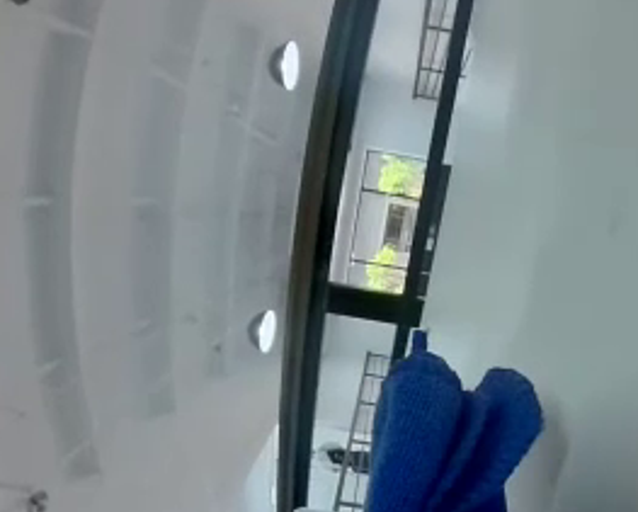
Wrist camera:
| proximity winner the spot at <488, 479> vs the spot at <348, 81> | the spot at <488, 479> |
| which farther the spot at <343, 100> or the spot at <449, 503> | the spot at <343, 100> |
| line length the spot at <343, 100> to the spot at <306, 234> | 10.3 inches |
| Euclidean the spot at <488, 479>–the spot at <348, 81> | 29.3 inches |
